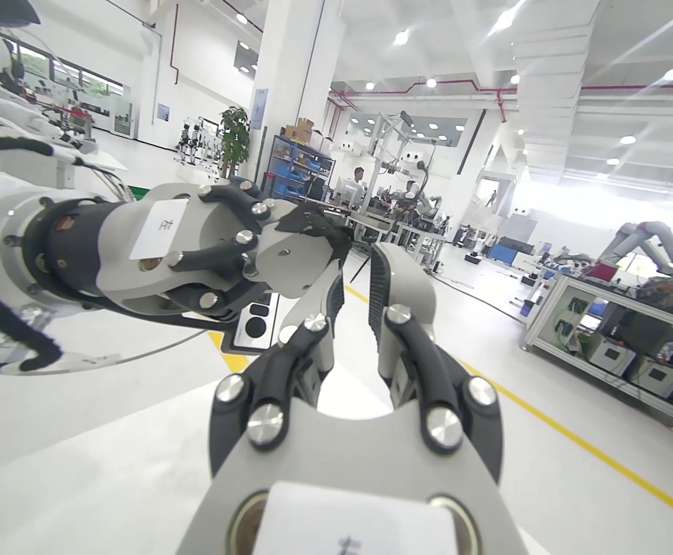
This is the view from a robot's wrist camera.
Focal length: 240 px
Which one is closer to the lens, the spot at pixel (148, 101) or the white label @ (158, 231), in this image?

the white label @ (158, 231)

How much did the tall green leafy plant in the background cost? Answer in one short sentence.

The photo can't tell us what the plant cost.

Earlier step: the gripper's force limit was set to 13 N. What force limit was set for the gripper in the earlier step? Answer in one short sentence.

The force limit was set to 13 N.

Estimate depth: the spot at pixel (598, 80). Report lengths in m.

3.87 m

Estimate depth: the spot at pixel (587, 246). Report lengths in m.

5.04 m

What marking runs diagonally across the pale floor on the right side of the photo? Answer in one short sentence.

A yellow line runs across the floor.

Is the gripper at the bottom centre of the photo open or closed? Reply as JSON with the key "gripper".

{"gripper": "open"}

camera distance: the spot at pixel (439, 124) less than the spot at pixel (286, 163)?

no

